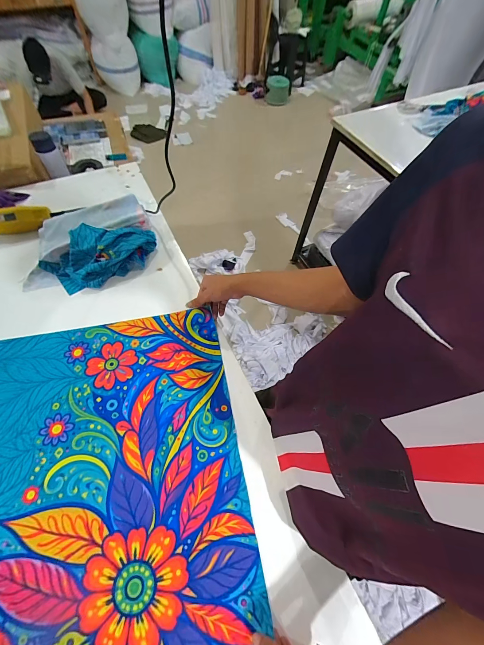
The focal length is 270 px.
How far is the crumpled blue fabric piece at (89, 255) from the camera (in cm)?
70.8
